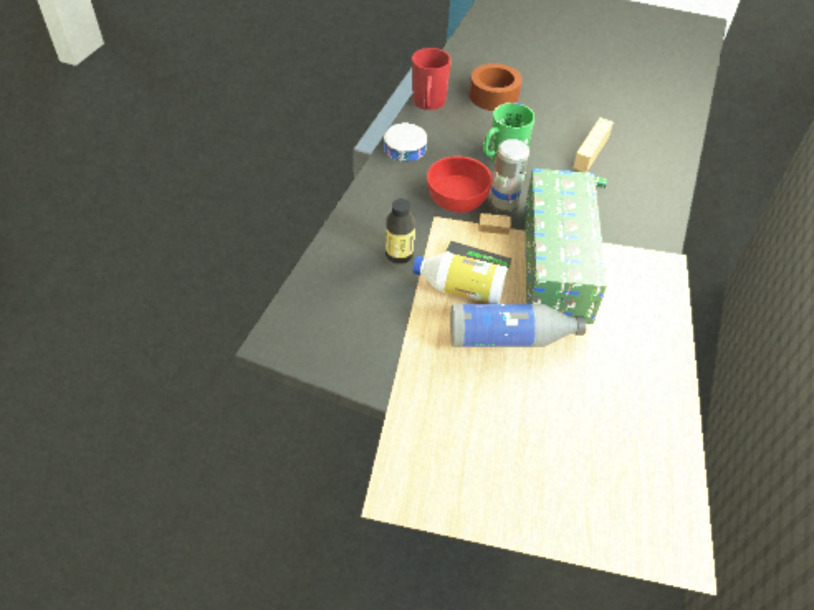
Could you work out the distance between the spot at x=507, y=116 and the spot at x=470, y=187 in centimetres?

17.2cm

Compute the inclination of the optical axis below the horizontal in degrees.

51 deg

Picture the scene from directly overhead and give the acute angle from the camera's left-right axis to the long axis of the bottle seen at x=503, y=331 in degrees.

2 deg

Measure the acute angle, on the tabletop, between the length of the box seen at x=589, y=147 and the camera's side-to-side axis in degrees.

60 deg

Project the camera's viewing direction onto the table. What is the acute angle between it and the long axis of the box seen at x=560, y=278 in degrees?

3 deg

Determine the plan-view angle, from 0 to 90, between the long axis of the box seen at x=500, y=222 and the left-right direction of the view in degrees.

7 deg

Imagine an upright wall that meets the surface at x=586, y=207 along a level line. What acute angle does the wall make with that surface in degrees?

90 deg

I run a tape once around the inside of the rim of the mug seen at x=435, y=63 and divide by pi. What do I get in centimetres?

7.4cm

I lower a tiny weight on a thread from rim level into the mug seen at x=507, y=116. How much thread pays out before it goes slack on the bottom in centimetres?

9.2cm

